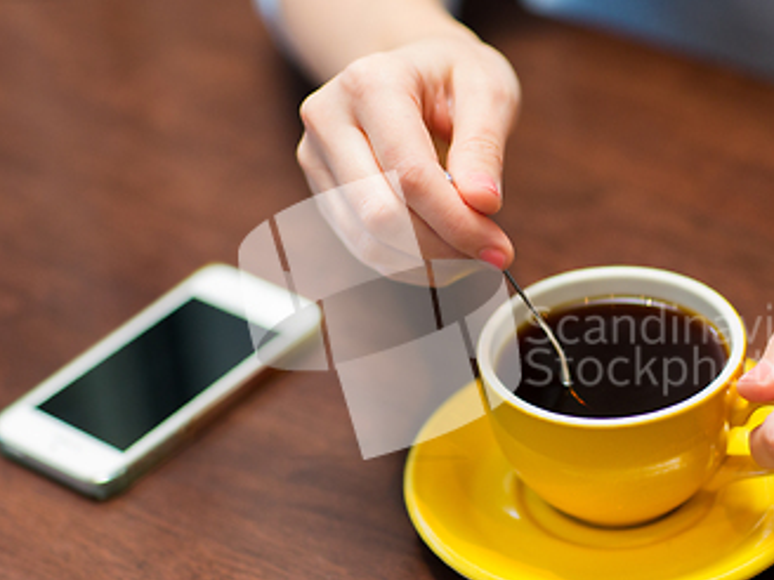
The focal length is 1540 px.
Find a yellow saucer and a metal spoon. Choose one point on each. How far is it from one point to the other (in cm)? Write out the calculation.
Yellow saucer: pixel (584, 552), depth ~ 52.5 cm
Metal spoon: pixel (541, 324), depth ~ 53.8 cm
Offset in the image plane ~ 7.9 cm
Depth offset = 53.8 - 52.5 = 1.3 cm
Total distance = sqrt(offset in the image plane**2 + depth offset**2) = sqrt(7.9**2 + 1.3**2) = 8.0 cm
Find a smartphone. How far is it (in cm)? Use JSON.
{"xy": [154, 380], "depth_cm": 60.4}
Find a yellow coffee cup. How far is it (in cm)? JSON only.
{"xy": [631, 442], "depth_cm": 49.5}
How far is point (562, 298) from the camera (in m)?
0.557
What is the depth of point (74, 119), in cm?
79.6
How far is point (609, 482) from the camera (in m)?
0.506
